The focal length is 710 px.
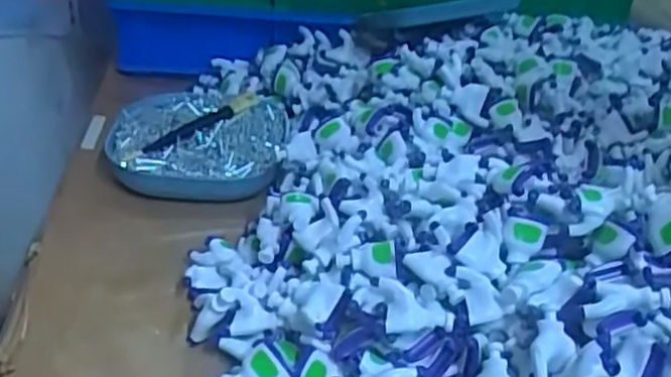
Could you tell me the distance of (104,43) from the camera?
1.036 m

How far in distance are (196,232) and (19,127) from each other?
70.9 cm

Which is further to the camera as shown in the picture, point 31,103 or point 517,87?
point 31,103

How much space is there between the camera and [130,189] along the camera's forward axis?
0.561 meters

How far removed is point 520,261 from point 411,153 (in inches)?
5.63

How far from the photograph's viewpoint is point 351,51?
0.668 meters

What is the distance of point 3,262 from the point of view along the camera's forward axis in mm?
1218

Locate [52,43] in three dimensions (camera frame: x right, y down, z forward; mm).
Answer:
(-407, -208, 1025)

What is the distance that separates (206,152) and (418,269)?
249 millimetres

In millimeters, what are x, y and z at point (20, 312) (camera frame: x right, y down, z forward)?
(-197, 78, 445)

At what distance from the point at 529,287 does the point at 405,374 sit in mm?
83

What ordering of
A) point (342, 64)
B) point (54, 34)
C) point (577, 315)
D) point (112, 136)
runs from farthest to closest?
point (54, 34) > point (342, 64) > point (112, 136) > point (577, 315)

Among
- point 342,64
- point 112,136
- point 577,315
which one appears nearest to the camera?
point 577,315

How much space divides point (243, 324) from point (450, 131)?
0.232m

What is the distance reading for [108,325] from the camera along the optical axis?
0.439 meters

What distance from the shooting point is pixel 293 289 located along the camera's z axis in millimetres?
421

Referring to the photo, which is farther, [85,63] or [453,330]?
[85,63]

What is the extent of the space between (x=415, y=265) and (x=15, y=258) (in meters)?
1.000

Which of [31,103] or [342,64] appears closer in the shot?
[342,64]

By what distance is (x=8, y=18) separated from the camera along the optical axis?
38.55 inches

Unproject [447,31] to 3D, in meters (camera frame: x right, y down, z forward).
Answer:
(0.101, -0.142, 0.643)

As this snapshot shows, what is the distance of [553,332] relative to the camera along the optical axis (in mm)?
365

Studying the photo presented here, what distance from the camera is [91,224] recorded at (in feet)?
1.752
